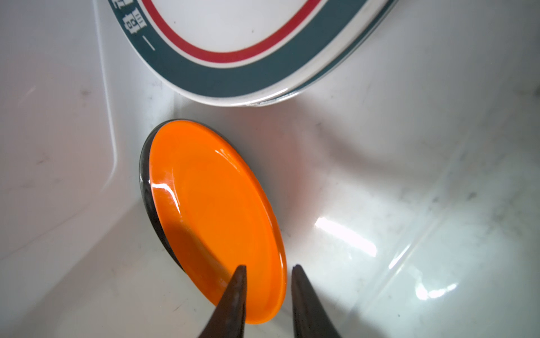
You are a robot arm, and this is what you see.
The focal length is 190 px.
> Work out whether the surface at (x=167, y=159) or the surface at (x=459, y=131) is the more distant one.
The surface at (x=167, y=159).
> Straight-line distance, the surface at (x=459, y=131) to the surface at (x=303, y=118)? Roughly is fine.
8 centimetres.
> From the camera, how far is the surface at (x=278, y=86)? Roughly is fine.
9 centimetres.
